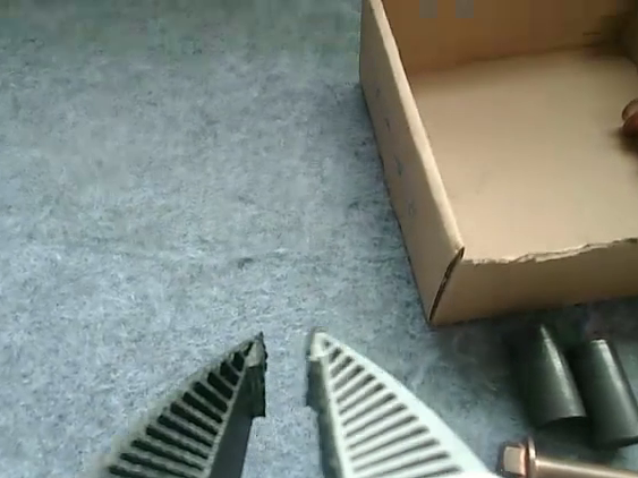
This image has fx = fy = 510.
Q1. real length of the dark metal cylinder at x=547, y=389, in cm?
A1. 3.4 cm

